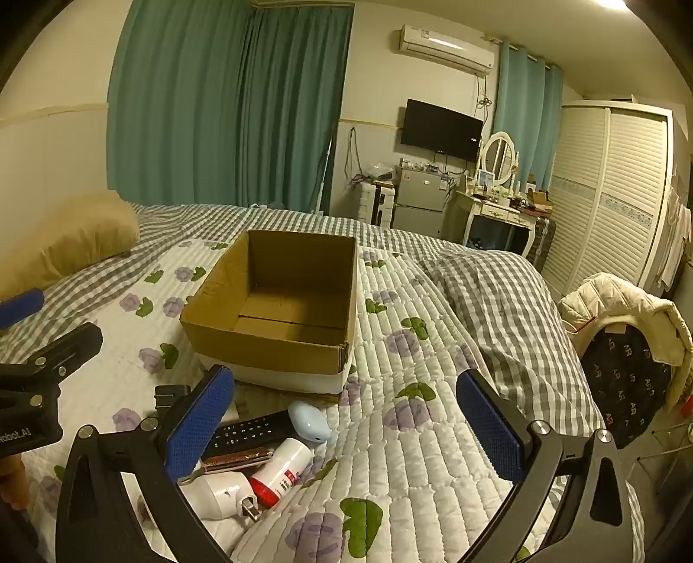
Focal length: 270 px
**What's the range from the camera to the spot at pixel (407, 109)? Use m.**
1.88

**Quick one: depth of the spot at pixel (474, 188)? Use m.**
2.01

**What's the z-distance of the spot at pixel (319, 179) from the camera? Use m.**
2.31

**Could you estimate how far the spot at pixel (523, 120) is from the camera? Use m.**
1.79

**Depth to the spot at pixel (308, 121), please. Use m.**
2.07

